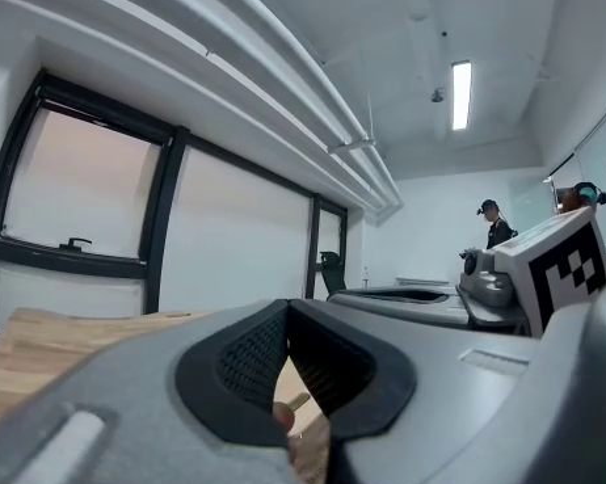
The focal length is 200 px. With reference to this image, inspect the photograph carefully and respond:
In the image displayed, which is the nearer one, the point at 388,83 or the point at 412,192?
the point at 388,83

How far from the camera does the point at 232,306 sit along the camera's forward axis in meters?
1.534

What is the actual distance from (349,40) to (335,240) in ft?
8.562

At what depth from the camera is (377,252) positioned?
362.3 cm

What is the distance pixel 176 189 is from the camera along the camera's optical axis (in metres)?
1.089

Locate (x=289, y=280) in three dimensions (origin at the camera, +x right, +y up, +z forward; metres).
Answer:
(-0.144, -0.408, 2.126)

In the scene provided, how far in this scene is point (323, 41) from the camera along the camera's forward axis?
4.869 feet

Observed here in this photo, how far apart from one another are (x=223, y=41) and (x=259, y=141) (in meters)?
0.706

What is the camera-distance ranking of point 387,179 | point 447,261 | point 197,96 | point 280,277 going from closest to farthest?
point 197,96
point 280,277
point 387,179
point 447,261

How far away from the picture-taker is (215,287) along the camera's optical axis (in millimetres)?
1391

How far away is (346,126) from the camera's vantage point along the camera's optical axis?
50.23 inches

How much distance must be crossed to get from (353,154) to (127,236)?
190.2 cm

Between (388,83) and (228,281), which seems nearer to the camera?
(228,281)

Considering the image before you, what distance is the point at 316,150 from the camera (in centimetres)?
170.9

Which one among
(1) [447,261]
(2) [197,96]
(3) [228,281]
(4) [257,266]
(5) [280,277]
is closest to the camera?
(2) [197,96]

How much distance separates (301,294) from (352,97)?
2780 mm

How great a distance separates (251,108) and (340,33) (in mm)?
1504

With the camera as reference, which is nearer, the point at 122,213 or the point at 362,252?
the point at 122,213

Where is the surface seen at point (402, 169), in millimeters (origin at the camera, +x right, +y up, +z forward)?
(2006, 1375, 3579)

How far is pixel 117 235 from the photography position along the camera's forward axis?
33.53 inches

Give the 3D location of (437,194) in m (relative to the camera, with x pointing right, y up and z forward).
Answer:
(2.463, 0.770, 3.194)

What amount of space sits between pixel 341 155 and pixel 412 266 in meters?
2.491

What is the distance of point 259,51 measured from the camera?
694 mm
